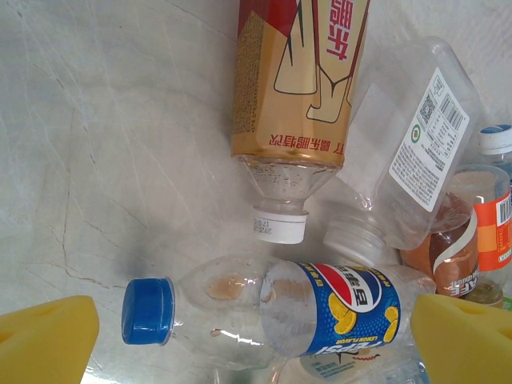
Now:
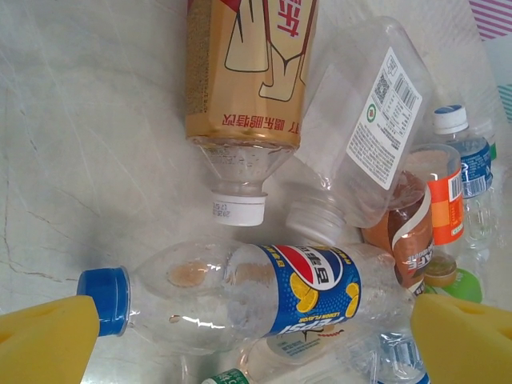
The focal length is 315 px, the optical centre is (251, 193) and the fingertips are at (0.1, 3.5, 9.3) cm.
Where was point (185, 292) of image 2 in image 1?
[222, 305]
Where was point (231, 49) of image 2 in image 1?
[281, 72]
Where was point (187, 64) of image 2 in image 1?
[236, 84]
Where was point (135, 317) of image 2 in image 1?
[178, 328]
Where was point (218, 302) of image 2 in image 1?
[255, 318]
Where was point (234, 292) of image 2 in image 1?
[271, 309]
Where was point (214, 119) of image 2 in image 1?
[261, 139]
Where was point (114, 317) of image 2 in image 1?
[159, 326]
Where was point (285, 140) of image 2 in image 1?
[330, 161]
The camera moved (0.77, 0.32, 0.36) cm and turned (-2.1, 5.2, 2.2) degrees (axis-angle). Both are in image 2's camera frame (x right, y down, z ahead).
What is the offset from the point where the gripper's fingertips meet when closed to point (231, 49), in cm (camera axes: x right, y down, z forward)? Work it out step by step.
In image 1: (281, 72)
Lens distortion: small
With the camera's turn undone = (281, 72) rotated by (2.1, -5.2, -2.2) degrees = (248, 59)
Shift in x = 248 − 231 = 17 px
Pixels from centre = 248 − 251 = -3 px
Depth = (focal length × move right − pixels from centre × move ahead) ÷ shift = (315 × 0.77 − (-3) × 0.36) ÷ 17 = (242.55 − (-1.08)) ÷ 17 = 243.63 ÷ 17 = 14.3 cm
Right of the camera = (x − centre x) × depth ÷ focal length = (231 − 251) × 14.3 ÷ 315 = -0.9 cm
Down from the camera = (y − centre y) × depth ÷ focal length = (49 − 193) × 14.3 ÷ 315 = -6.5 cm
Offset = (right, down, depth) − fingertips = (-0.9, -6.5, 14.3) − (0.1, 3.5, 9.3) = (-1.0, -10.0, 5.0) cm
Between the fingers? no
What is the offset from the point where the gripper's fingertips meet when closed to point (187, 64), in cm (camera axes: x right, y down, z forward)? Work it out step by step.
In image 1: (236, 84)
Lens distortion: small
With the camera's turn undone = (236, 84) rotated by (2.1, -5.2, -2.2) degrees = (202, 71)
Shift in x = 202 − 187 = 15 px
Pixels from centre = 202 − 251 = -49 px
Depth = (focal length × move right − pixels from centre × move ahead) ÷ shift = (315 × 0.77 − (-49) × 0.36) ÷ 15 = (242.55 − (-17.64)) ÷ 15 = 260.19 ÷ 15 = 17.3 cm
Right of the camera = (x − centre x) × depth ÷ focal length = (187 − 251) × 17.3 ÷ 315 = -3.5 cm
Down from the camera = (y − centre y) × depth ÷ focal length = (64 − 193) × 17.3 ÷ 315 = -7.1 cm
Offset = (right, down, depth) − fingertips = (-3.5, -7.1, 17.3) − (0.1, 3.5, 9.3) = (-3.6, -10.6, 8.0) cm
Between the fingers? no
